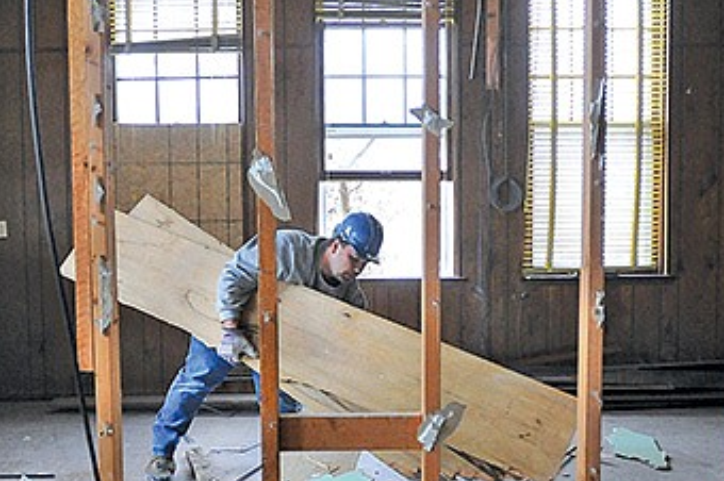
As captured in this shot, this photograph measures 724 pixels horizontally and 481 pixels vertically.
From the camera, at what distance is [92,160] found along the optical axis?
2282mm

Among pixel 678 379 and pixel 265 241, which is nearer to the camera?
pixel 265 241

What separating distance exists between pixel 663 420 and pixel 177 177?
359 cm

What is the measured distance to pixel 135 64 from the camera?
6493 millimetres

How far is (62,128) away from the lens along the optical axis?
654 centimetres

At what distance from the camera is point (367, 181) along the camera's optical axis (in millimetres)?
6559

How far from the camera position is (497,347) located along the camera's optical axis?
6587 mm

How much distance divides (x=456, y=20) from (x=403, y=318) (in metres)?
2.10

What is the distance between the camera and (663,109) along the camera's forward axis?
6.67m

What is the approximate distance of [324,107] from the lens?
6.53m

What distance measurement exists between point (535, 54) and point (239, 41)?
206cm

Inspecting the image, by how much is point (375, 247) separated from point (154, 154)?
119 inches

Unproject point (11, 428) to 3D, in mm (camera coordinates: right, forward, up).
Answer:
(-2137, 5607, -1150)

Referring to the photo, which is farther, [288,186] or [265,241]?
[288,186]

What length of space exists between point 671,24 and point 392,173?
2.22 metres

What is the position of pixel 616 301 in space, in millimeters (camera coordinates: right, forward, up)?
(1809, 6638, -434)

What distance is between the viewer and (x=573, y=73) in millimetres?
6607

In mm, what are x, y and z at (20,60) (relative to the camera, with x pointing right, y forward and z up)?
(-2383, 6526, 1251)

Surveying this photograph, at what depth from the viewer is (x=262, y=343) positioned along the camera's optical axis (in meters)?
2.36

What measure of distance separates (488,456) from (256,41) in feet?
6.61

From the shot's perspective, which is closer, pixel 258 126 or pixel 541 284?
pixel 258 126
